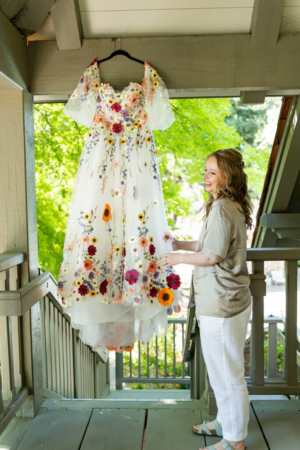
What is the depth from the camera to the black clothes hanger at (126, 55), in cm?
211.1
